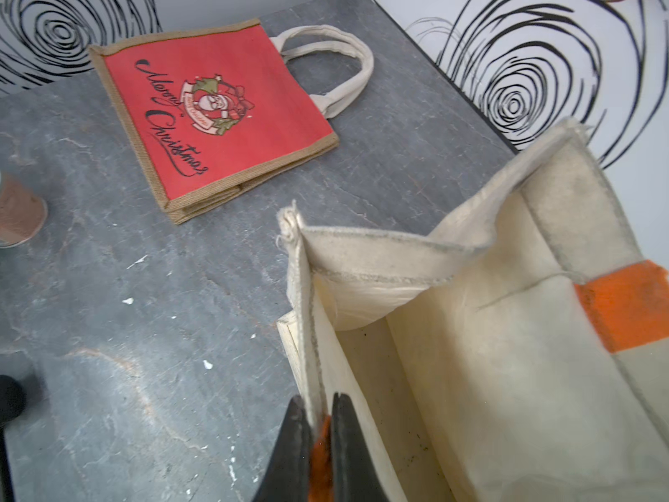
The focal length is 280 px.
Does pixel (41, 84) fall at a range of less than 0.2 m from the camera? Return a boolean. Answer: False
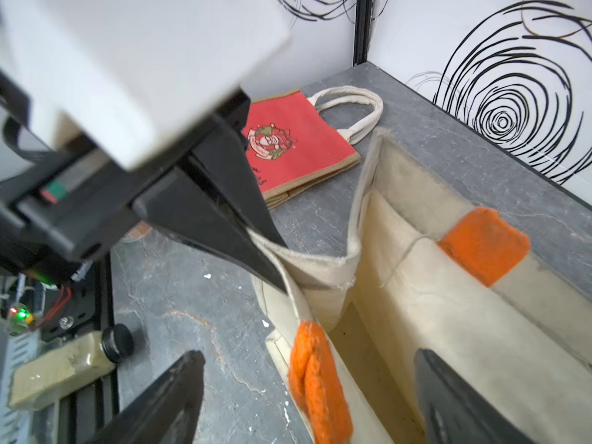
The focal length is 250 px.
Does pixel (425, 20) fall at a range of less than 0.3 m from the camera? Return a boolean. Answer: False
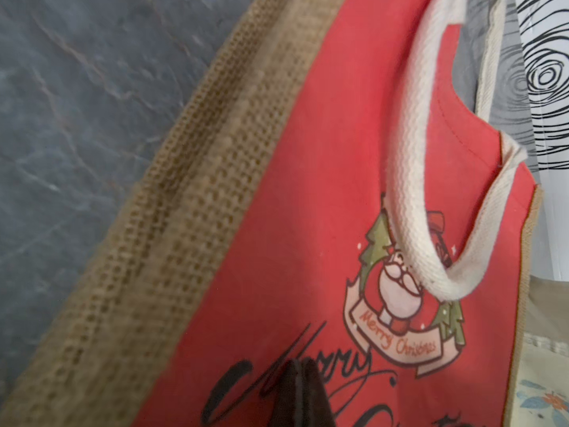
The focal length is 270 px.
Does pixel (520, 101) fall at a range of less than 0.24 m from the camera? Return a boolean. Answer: False
